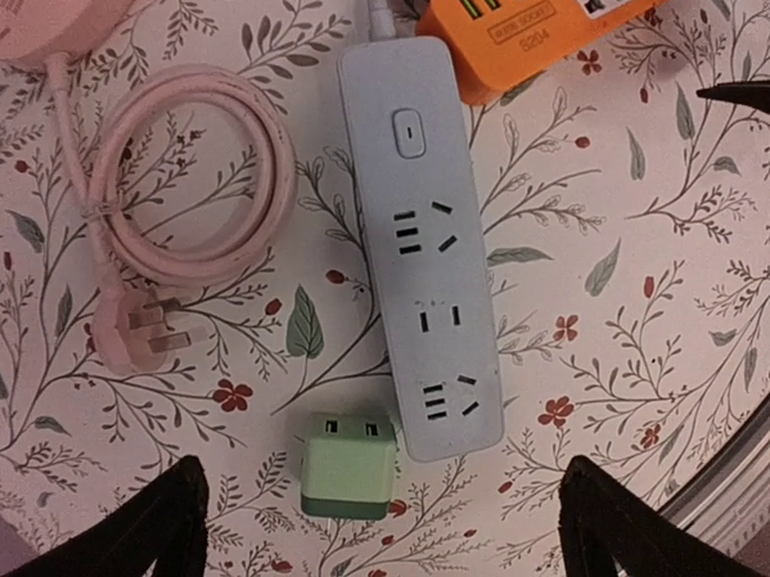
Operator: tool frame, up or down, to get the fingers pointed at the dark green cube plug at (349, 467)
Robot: It's down in the gripper's frame.
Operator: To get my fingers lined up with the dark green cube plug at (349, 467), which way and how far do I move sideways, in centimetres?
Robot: Probably 1.5 cm left.
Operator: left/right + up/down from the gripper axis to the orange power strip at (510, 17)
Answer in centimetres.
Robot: Move the gripper 4.9 cm right and 11.1 cm up.
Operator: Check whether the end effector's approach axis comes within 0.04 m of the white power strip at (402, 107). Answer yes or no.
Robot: No
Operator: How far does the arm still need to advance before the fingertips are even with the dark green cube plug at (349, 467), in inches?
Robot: Approximately 2.3 in.
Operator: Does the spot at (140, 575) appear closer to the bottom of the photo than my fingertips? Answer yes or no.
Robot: Yes.
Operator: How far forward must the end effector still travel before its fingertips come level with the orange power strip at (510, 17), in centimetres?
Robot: About 11.4 cm.
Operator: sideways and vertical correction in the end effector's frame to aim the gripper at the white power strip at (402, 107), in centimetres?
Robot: The sideways and vertical offset from the gripper's axis to the white power strip at (402, 107) is 0.7 cm right and 7.4 cm up.
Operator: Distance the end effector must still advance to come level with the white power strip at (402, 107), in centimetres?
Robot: Still 10.2 cm.
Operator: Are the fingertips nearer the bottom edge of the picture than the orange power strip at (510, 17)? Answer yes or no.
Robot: Yes.
